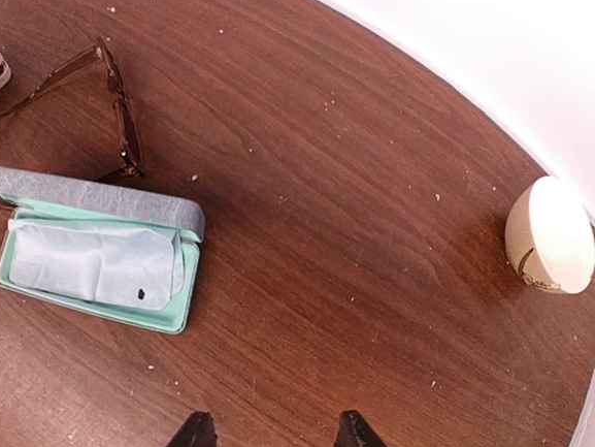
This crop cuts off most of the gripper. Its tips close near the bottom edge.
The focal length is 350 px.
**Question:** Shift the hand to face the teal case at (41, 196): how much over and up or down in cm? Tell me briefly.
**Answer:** I'd say 13.4 cm to the left and 4.1 cm up.

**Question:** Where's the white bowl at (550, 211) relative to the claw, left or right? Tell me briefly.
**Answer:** The answer is right.

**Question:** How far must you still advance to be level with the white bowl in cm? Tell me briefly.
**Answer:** It's 20.7 cm.

